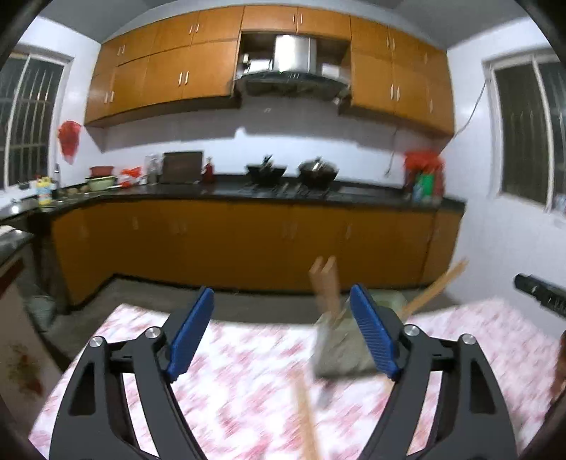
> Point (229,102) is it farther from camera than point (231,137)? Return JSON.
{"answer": false}
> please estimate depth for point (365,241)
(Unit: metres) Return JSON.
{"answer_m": 1.49}
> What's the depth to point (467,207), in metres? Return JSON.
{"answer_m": 1.41}
